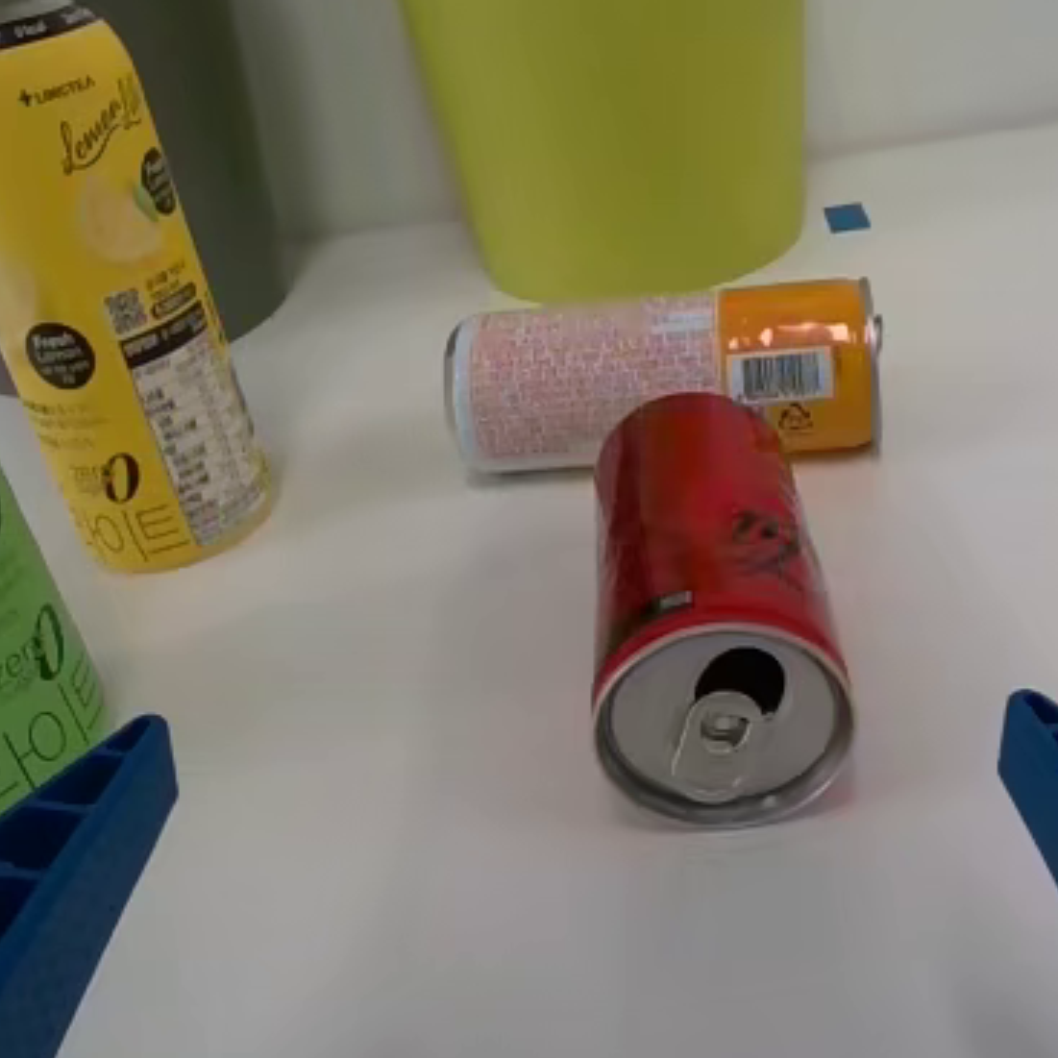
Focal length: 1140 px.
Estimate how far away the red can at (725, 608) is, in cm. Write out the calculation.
Real size ~ 4.7 cm
Endpoints: (601, 608), (828, 608)
Apparent size = 828 - 601 = 227 px
Depth = focal length * real size / apparent size = 1140 * 4.7 / 227 = 23.6 cm
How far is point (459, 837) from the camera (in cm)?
24.6
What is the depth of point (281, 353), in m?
0.515
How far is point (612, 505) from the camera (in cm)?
27.0
